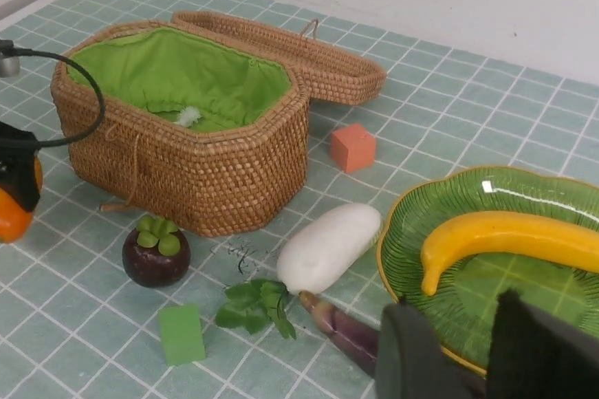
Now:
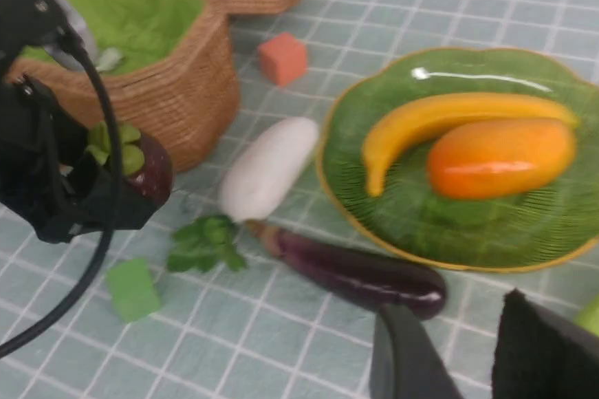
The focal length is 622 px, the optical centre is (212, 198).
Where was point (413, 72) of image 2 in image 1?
[478, 184]
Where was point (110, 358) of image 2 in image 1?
[148, 396]
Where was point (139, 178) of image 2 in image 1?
moved
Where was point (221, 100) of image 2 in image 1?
[292, 174]
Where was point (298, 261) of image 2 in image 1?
[346, 342]
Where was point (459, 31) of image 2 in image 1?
[524, 155]
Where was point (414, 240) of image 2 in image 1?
[463, 346]
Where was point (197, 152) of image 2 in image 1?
[261, 217]
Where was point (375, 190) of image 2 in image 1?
[430, 289]
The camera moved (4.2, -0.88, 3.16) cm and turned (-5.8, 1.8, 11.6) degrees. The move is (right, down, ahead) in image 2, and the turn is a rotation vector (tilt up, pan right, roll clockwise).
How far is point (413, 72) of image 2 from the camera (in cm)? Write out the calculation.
In image 1: (478, 184)
Lens distortion: small
Without the rotation = (478, 184) rotated by (5.8, -1.8, -11.6) degrees = (444, 70)
Parallax in x = 444 − 413 = 31 px
Pixels from centre = 444 − 212 = 232 px
Depth = (focal length × move right − pixels from centre × move ahead) / parallax = (622 × 4.2 − 232 × 3.16) / 31 = (2612.4 − 733.12) / 31 = 1879.28 / 31 = 60.6 cm
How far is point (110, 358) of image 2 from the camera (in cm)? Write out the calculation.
In image 1: (148, 396)
Lens distortion: small
Without the rotation = (148, 396) rotated by (5.8, -1.8, -11.6) degrees = (164, 340)
Parallax in x = 164 − 110 = 54 px
Pixels from centre = 164 − 212 = -48 px
Depth = (focal length × move right − pixels from centre × move ahead) / parallax = (622 × 4.2 − (-48) × 3.16) / 54 = (2612.4 − (-151.68)) / 54 = 2764.08 / 54 = 51.2 cm
